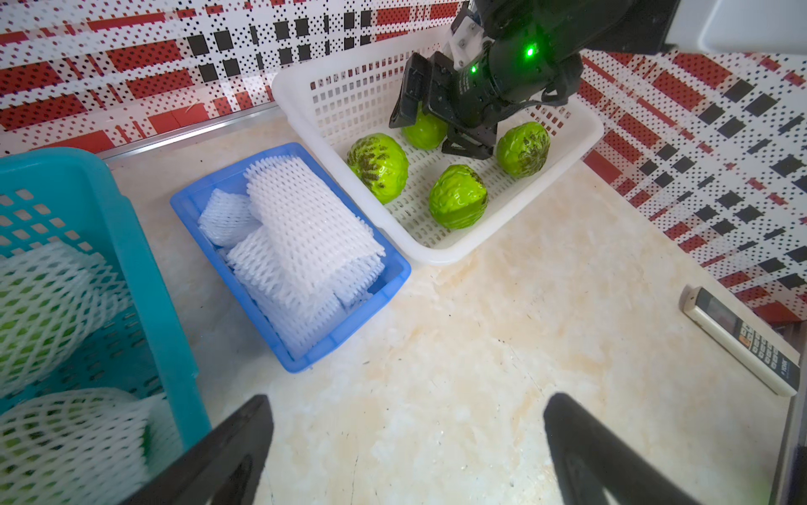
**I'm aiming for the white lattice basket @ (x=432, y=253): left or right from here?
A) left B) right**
B) right

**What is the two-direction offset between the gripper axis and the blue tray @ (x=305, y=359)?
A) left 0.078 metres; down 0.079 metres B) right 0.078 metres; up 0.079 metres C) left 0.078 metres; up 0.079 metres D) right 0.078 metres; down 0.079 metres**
A) left 0.078 metres; down 0.079 metres

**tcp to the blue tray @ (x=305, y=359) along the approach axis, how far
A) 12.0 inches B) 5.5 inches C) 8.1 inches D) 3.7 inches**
D) 3.7 inches

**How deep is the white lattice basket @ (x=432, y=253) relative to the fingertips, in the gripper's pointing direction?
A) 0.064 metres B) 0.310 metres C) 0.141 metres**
C) 0.141 metres

